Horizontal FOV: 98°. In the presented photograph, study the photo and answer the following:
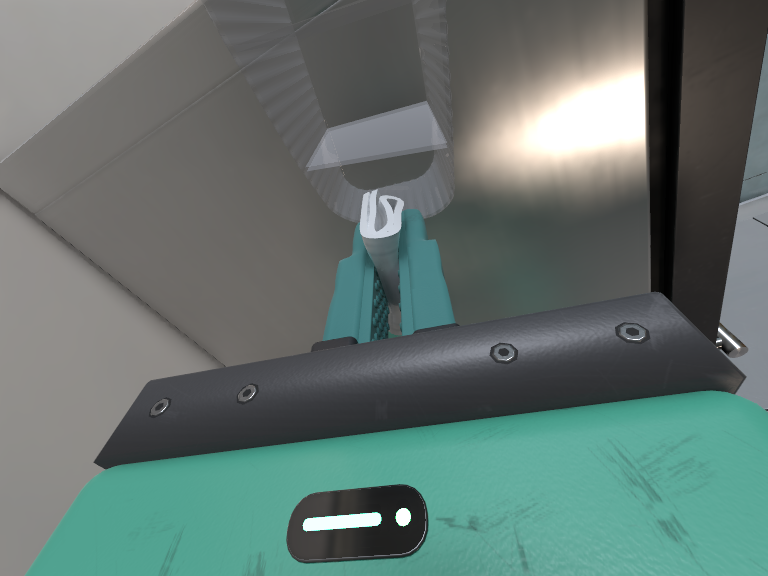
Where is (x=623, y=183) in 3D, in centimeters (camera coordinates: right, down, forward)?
(18.2, -7.9, 25.2)

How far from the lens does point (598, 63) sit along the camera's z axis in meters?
0.205

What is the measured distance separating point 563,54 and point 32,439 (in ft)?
1.424

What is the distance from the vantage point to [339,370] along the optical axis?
0.065m

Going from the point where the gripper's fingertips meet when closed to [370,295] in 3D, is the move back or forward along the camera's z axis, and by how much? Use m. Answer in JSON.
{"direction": "back", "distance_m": 0.048}

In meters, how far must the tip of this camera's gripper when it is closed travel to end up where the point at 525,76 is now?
0.151

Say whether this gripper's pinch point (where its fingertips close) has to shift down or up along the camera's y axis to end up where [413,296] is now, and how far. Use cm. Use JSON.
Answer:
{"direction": "down", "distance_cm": 2.7}

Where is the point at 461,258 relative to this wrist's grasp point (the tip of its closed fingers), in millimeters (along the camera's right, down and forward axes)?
(65, -2, 145)

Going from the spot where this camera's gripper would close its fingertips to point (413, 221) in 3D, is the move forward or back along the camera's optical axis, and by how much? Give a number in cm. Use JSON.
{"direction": "back", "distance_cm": 1.9}

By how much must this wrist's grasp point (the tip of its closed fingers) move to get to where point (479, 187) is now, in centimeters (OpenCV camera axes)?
(7.0, -5.3, 10.4)

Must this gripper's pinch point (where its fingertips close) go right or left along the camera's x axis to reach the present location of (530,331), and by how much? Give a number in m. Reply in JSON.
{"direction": "right", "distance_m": 0.023}

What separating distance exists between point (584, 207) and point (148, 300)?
0.408 m

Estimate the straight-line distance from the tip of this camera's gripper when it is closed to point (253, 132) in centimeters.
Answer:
15.1

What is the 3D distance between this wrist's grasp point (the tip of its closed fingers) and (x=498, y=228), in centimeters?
15.8

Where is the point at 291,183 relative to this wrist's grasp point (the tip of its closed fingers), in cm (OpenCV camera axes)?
(-7.5, -5.6, 10.4)

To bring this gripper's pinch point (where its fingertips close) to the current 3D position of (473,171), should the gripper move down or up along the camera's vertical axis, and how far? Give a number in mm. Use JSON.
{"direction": "up", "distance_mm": 62}

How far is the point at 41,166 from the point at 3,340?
0.426 feet

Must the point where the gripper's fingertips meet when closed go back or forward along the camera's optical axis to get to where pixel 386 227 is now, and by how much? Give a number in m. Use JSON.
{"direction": "back", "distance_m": 0.040}

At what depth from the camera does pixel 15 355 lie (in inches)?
9.40

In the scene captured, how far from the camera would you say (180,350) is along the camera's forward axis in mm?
357
